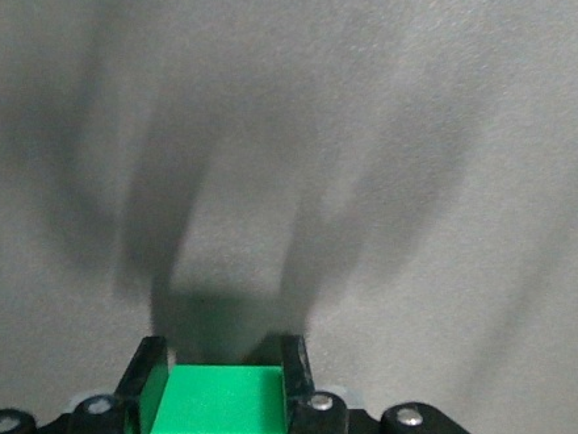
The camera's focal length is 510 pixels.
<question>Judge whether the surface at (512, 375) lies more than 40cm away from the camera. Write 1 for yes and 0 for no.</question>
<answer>0</answer>
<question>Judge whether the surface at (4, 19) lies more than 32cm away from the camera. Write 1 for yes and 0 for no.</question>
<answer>0</answer>
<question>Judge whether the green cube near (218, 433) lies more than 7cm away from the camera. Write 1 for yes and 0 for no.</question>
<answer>1</answer>
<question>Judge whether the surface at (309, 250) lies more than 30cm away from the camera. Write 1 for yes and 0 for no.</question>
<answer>0</answer>
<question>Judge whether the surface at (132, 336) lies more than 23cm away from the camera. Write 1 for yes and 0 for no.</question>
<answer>0</answer>
